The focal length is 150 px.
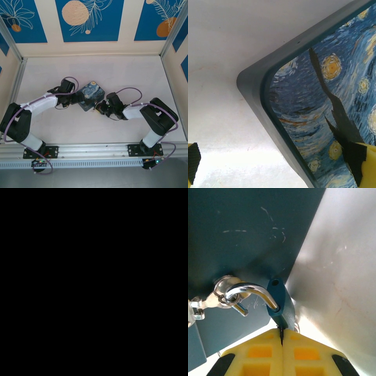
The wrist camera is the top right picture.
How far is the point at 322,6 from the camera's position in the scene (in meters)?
0.158

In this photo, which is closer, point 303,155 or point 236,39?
point 303,155

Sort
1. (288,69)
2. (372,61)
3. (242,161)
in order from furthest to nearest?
(242,161) → (372,61) → (288,69)

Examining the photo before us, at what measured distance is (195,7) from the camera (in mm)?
109

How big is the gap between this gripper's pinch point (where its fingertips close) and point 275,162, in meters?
0.073

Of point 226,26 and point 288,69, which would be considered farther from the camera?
point 226,26

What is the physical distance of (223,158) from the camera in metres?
0.133

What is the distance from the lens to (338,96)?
0.098m

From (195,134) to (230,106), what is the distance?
36mm

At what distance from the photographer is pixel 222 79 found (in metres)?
0.124

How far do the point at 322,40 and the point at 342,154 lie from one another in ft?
0.244

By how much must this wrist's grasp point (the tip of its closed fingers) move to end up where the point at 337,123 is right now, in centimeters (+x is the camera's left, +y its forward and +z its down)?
(-4.1, 0.7, -1.6)

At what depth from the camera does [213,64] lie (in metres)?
0.120

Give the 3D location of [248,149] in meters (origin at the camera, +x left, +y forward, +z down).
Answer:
(0.031, 0.143, 0.053)

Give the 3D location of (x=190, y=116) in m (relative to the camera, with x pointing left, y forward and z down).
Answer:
(0.073, 0.117, 0.018)

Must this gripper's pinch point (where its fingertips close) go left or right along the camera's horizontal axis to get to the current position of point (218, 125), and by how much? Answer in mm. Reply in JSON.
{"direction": "left", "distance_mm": 48}

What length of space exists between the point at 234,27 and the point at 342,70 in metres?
0.090

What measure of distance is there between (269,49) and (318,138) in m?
0.087

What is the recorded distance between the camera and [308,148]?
0.092 m

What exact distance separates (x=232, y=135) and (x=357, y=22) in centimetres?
12.6

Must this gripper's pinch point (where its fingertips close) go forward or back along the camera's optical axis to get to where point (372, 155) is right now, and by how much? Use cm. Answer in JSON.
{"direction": "back", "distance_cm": 1.7}

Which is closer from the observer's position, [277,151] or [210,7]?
[210,7]

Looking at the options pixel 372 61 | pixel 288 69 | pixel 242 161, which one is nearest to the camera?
pixel 288 69

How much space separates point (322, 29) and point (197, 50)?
91mm

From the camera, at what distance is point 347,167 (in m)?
0.109

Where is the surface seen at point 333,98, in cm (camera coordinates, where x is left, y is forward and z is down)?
(-3.1, 9.6, 0.3)

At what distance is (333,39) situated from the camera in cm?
8.9
